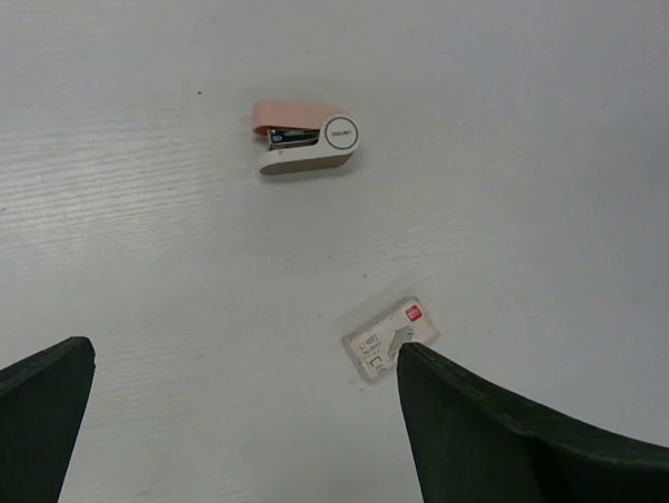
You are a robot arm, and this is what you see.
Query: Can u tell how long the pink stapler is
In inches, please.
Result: Approximately 2 inches.
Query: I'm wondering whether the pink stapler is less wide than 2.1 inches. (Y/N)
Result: Y.
